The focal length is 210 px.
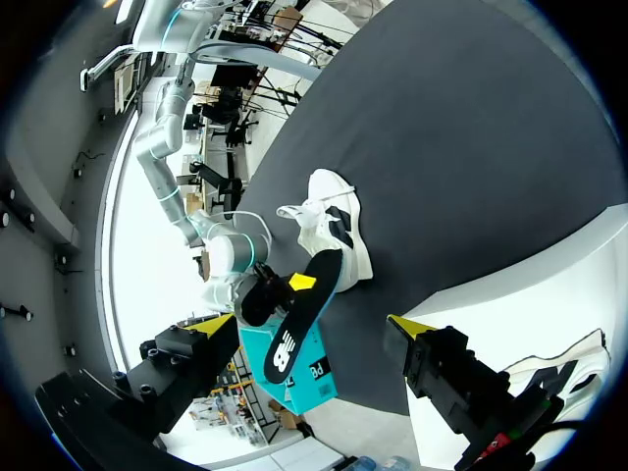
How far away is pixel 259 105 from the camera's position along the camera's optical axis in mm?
2599

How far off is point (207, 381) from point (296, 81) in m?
2.718

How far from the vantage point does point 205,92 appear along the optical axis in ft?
8.445

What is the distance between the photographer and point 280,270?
774 mm

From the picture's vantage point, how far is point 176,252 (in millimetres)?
2837

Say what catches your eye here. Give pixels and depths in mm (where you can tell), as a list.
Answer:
- white shoebox (549, 285)
- teal cardboard box (305, 377): 512 mm
- white shoe (334, 231): 410 mm
- dark insole (299, 314): 289 mm

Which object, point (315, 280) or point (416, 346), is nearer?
point (416, 346)

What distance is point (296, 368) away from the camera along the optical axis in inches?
20.08

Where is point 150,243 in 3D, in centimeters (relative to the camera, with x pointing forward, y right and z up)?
(262.6, -262.7, -5.1)

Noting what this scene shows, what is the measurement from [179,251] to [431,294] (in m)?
3.492

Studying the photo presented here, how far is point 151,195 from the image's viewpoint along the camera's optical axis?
2809 millimetres

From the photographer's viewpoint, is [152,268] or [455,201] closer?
[455,201]

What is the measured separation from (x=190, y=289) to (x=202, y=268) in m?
0.473

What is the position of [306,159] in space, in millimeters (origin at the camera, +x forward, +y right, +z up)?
(590, -16, 244)

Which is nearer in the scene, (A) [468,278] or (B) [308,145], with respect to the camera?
(A) [468,278]

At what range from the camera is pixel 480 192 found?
0.235 metres

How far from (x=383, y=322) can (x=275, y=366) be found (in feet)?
0.866

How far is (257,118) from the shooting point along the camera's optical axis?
2.892 meters
